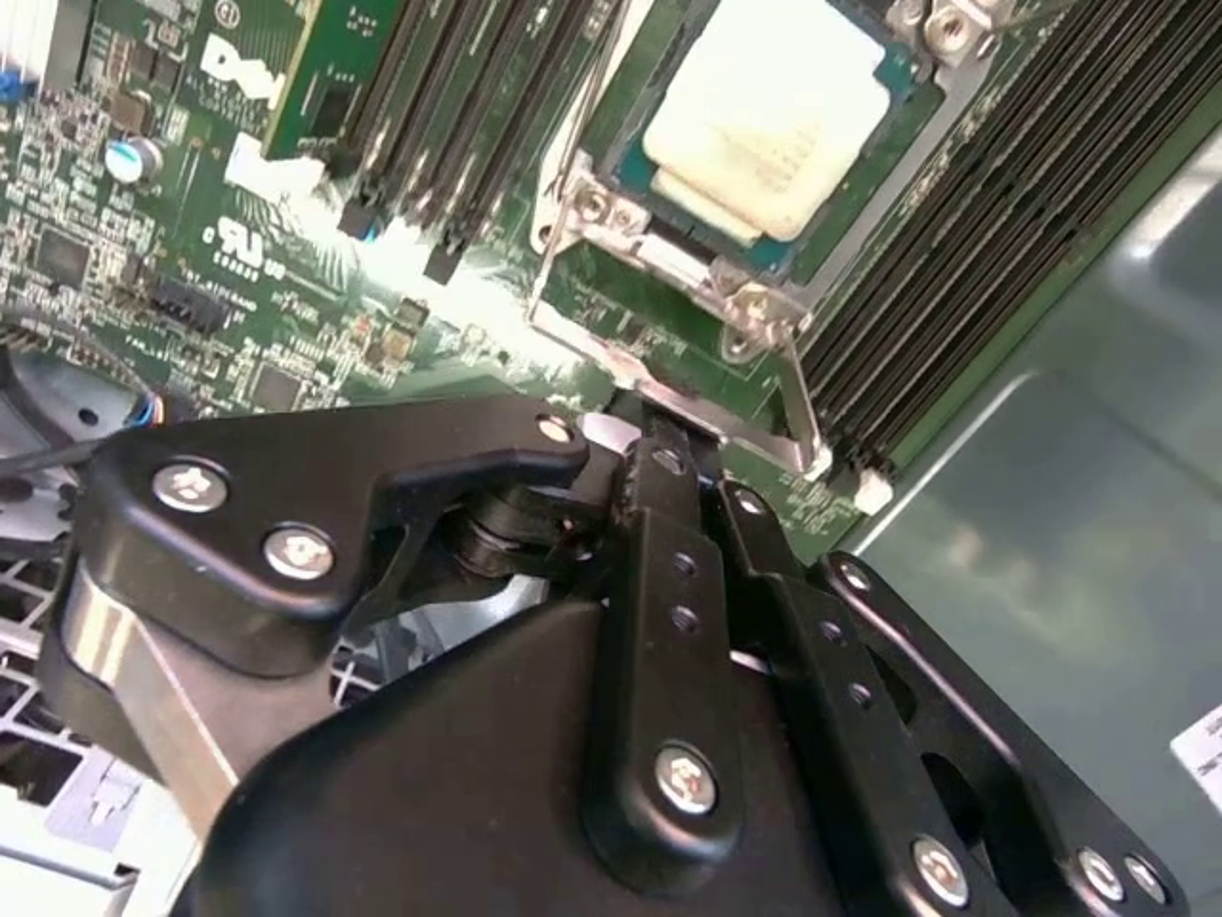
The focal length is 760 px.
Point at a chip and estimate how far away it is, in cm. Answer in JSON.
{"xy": [62, 258], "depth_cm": 18.7}
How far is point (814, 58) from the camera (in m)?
0.158
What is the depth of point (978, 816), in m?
0.094
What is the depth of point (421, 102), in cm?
16.6
